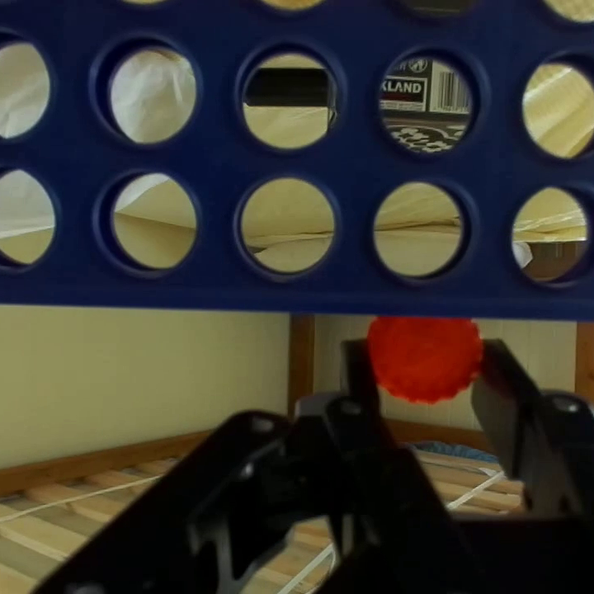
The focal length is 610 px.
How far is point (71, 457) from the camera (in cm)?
148.6
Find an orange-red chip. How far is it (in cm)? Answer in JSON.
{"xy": [426, 349], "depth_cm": 15.8}
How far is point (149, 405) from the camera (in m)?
1.726
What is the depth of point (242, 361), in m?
2.047
